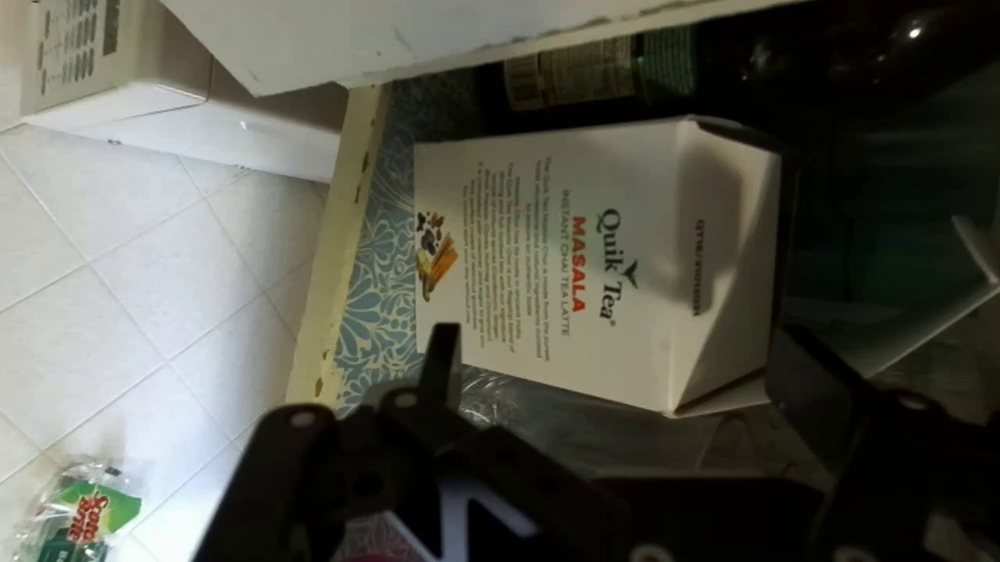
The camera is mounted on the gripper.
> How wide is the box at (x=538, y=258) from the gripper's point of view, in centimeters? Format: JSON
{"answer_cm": 9.3}
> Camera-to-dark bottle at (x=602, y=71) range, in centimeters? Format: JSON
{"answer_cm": 23.1}
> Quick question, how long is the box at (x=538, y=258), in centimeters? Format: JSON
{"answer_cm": 14.9}
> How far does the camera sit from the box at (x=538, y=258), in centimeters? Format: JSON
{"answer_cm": 21.1}
